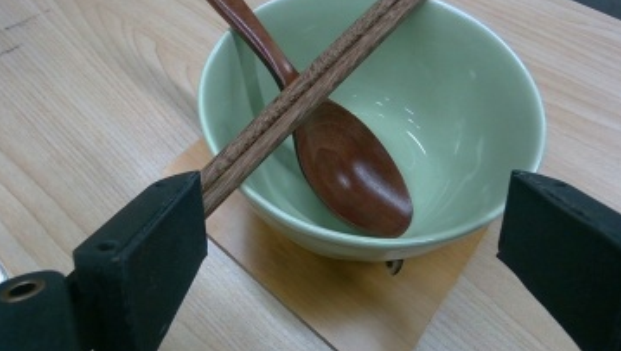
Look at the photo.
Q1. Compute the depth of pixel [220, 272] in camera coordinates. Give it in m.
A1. 0.166 m from the camera.

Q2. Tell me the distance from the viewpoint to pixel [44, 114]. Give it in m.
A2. That's 0.209 m.

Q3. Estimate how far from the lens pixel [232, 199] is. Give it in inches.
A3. 7.1 in from the camera.

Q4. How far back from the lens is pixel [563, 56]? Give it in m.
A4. Its depth is about 0.244 m.

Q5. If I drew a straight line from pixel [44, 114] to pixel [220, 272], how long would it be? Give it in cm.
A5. That's roughly 13.9 cm.

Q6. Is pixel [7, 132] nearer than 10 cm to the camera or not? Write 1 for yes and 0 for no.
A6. 0

